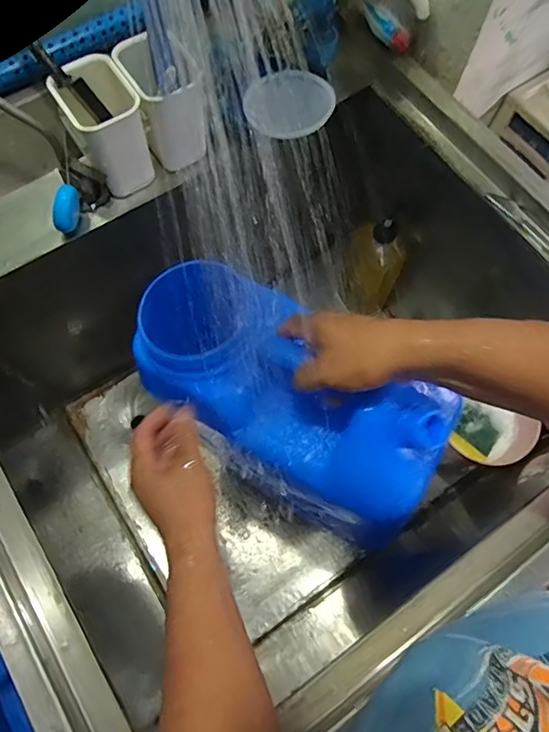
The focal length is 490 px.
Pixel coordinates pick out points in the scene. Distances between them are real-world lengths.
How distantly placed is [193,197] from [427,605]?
0.52m

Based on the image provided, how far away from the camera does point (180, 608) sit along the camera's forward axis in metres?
0.37

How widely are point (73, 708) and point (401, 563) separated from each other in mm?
574

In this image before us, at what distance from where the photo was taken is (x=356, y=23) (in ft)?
2.13

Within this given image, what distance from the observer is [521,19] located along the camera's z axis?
0.60m

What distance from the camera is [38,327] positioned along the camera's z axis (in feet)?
2.68

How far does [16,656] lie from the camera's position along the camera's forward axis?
0.39m

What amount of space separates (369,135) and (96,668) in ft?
2.33

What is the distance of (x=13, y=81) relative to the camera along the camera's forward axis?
0.53 meters

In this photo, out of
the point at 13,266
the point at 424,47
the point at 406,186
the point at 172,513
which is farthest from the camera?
the point at 406,186

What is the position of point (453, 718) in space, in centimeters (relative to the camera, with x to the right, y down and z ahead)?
(11.1, 22.0, 30.5)

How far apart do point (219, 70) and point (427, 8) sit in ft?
0.87

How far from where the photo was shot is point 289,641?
780 millimetres

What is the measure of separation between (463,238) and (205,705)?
79.9 cm

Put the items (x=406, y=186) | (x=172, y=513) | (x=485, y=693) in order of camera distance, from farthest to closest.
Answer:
(x=406, y=186) → (x=172, y=513) → (x=485, y=693)

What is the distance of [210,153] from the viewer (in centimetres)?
60.7

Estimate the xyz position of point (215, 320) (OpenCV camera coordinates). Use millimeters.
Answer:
(-57, -44, 467)

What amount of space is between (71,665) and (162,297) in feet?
1.09

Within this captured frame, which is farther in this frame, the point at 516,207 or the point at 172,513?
the point at 516,207

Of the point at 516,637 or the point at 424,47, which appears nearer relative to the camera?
the point at 516,637

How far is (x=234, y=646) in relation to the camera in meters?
0.36

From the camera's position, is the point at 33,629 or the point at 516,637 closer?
the point at 516,637

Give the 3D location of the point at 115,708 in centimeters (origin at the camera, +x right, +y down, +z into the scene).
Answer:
(-13.3, 28.6, 40.9)
